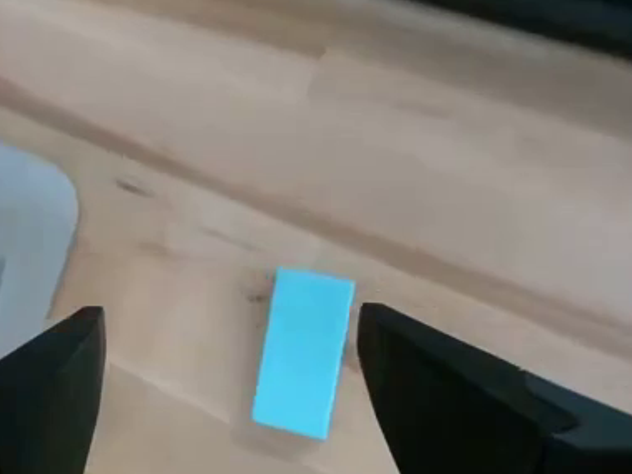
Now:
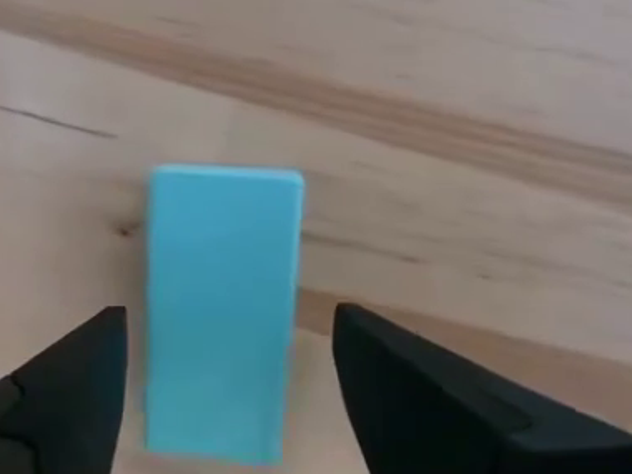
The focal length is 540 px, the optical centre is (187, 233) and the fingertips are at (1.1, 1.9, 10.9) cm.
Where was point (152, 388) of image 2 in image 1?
[259, 387]
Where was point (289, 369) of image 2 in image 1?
[337, 386]
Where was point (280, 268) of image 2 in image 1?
[338, 331]
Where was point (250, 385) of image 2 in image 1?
[314, 389]
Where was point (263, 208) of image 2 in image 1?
[333, 298]
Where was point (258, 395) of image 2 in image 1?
[318, 395]
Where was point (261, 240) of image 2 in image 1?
[330, 315]
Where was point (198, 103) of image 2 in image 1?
[304, 237]
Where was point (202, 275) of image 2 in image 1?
[296, 327]
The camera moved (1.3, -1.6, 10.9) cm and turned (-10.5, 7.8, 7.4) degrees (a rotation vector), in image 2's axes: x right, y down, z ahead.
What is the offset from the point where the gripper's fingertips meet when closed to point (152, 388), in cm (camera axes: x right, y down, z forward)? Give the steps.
In image 1: (259, 387)
Lens distortion: small
Without the rotation = (259, 387) rotated by (10.5, -7.8, -7.4) degrees = (196, 278)
Shift in y = 278 - 388 = -110 px
Pixels from centre = 278 - 233 = 45 px
Depth = (focal length * move down - pixels from centre * move ahead) / shift = (540 * (-1.6) - 45 * 10.9) / (-110) = (-864 - 490.5) / (-110) = -1354.5 / (-110) = 12.3 cm
Right of the camera = (x - centre x) * depth / focal length = (152 - 187) * 12.3 / 540 = -0.8 cm
Down from the camera = (y - centre y) * depth / focal length = (388 - 233) * 12.3 / 540 = 3.5 cm
From the fingertips = (right, down, depth) - fingertips = (-0.8, 3.5, 12.3) - (1.1, 1.9, 10.9) = (-1.9, 1.6, 1.4) cm
Between the fingers? no
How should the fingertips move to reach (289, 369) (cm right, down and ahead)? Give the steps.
In image 1: (337, 386)
Lens distortion: small
Without the rotation = (337, 386) rotated by (10.5, -7.8, -7.4) degrees = (268, 266)
Shift in y = 266 - 369 = -103 px
Pixels from centre = 266 - 233 = 33 px
Depth = (focal length * move down - pixels from centre * move ahead) / shift = (540 * (-1.6) - 33 * 10.9) / (-103) = (-864 - 359.7) / (-103) = -1223.7 / (-103) = 11.9 cm
Right of the camera = (x - centre x) * depth / focal length = (289 - 187) * 11.9 / 540 = 2.2 cm
Down from the camera = (y - centre y) * depth / focal length = (369 - 233) * 11.9 / 540 = 3.0 cm
From the fingertips = (right, down, depth) - fingertips = (2.2, 3.0, 11.9) - (1.1, 1.9, 10.9) = (1.1, 1.1, 1.0) cm
Between the fingers? maybe
